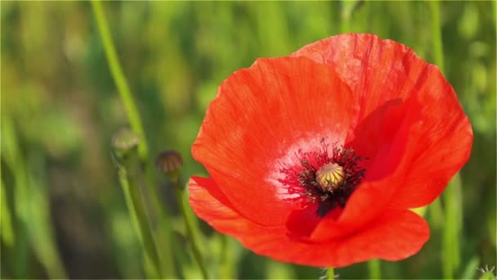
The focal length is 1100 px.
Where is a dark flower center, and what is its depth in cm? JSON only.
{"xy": [329, 176], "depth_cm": 28.2}
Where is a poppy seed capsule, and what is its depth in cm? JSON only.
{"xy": [329, 177], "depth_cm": 28.2}
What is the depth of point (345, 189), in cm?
29.0
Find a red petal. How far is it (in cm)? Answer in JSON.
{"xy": [329, 253], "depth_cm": 24.4}
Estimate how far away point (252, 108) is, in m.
0.281
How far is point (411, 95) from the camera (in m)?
0.265
